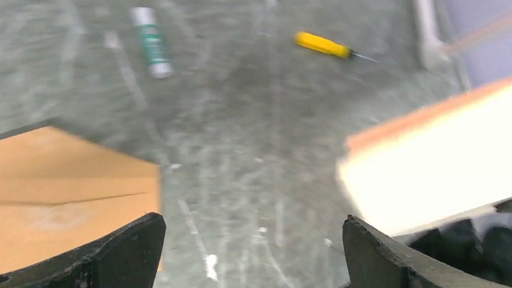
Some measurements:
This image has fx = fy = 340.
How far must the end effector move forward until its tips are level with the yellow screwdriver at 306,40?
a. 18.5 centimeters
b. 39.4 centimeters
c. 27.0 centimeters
b
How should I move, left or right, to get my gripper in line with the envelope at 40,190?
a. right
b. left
b
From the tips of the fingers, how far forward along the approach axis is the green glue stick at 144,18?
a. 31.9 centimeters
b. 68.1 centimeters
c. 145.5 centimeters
a
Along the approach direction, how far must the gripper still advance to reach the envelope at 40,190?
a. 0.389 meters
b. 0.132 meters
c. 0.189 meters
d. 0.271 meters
b
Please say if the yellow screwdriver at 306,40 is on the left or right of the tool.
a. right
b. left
a
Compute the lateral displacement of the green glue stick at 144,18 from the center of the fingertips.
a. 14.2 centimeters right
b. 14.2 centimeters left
b
